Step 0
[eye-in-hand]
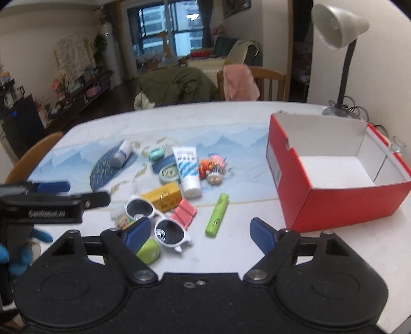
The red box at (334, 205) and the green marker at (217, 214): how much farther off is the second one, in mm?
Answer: 82 millimeters.
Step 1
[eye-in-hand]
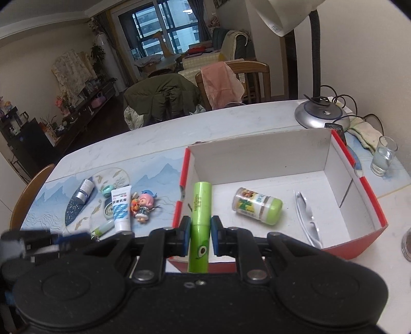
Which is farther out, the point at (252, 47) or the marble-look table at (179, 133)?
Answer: The point at (252, 47).
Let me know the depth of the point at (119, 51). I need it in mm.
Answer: 3692 millimeters.
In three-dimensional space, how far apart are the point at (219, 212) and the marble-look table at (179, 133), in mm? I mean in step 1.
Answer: 326 millimeters.
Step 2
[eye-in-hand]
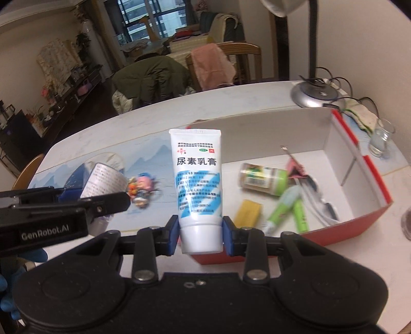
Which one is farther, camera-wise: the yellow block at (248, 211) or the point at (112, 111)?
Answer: The point at (112, 111).
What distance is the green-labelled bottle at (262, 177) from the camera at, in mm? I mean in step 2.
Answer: 299 millimeters.
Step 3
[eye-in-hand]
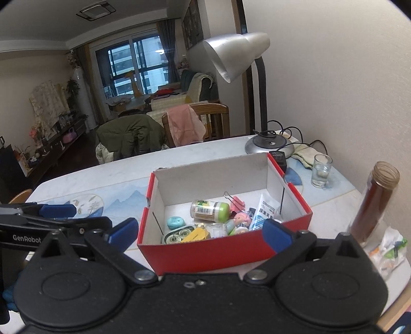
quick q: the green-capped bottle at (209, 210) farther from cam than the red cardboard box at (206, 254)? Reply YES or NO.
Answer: YES.
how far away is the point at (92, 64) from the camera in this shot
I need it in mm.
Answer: 3691 millimeters.
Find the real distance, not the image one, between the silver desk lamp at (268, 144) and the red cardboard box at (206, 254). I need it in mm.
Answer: 469 millimeters.
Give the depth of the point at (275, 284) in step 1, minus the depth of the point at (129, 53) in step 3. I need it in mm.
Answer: -3826 millimeters.
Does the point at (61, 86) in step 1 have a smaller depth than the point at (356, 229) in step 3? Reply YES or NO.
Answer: NO.
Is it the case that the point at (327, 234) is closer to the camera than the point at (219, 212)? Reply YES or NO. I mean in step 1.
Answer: YES.
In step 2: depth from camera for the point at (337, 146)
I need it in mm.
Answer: 287 millimeters.
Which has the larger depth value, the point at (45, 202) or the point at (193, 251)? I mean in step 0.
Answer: The point at (193, 251).
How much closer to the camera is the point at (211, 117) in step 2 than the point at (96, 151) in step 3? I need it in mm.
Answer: 819 millimeters.
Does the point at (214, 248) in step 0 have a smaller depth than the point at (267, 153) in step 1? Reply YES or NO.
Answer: YES.
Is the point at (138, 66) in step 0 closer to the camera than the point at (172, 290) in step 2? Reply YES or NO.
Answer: NO.
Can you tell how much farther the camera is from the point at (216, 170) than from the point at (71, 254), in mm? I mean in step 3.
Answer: 386 millimeters.
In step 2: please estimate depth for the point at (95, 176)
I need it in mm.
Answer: 154 millimeters.
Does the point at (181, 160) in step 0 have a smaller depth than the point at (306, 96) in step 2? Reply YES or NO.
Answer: YES.
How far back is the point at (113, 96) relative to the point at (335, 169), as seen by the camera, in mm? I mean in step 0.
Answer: 3058 millimeters.
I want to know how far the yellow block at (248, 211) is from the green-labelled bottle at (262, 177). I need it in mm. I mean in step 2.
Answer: 63 millimeters.
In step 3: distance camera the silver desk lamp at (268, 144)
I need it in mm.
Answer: 623 millimeters.
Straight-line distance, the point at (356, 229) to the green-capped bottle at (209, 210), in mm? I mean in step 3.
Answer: 317 millimeters.
